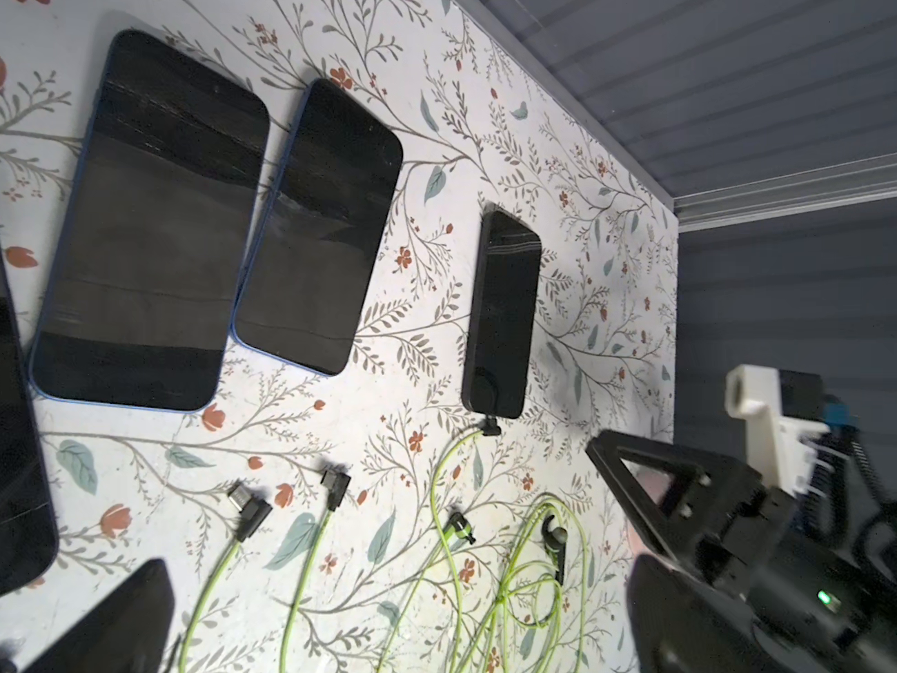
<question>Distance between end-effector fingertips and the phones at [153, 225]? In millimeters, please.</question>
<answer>The fingertips are 170 millimeters from the phones at [153, 225].</answer>
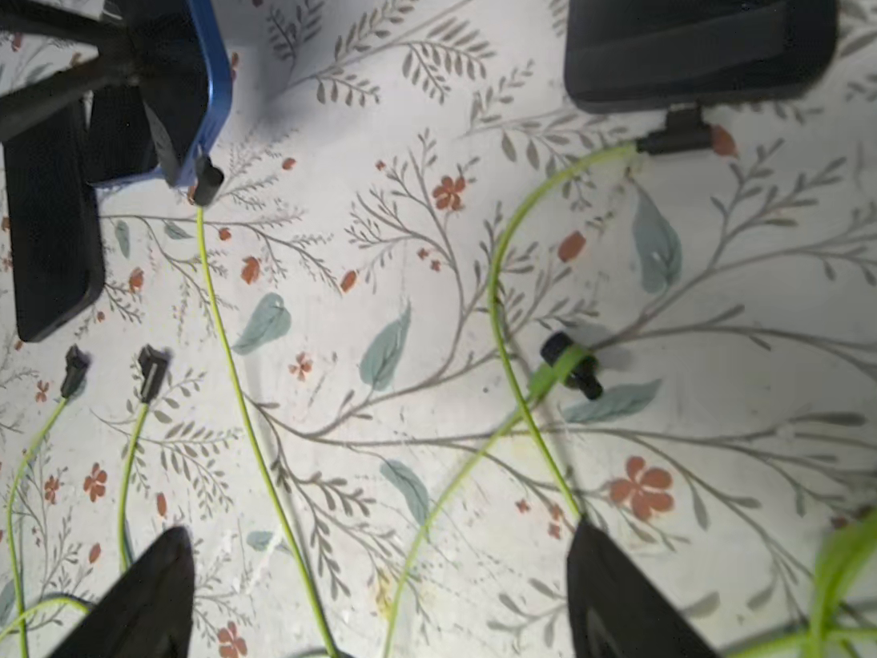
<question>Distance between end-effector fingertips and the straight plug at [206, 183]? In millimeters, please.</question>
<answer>The fingertips are 131 millimeters from the straight plug at [206, 183].</answer>
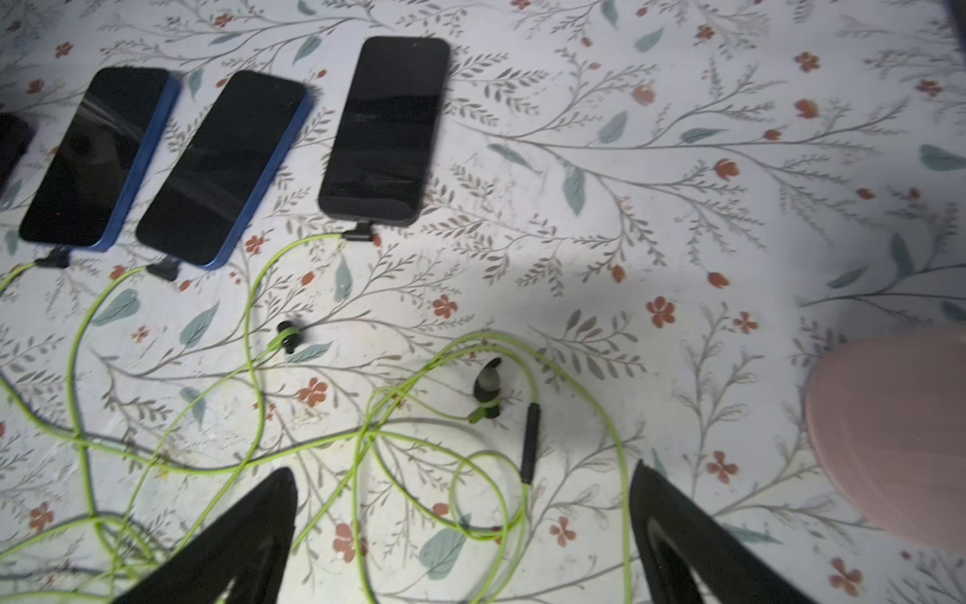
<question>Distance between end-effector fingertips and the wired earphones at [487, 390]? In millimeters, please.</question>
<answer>The fingertips are 82 millimeters from the wired earphones at [487, 390].</answer>
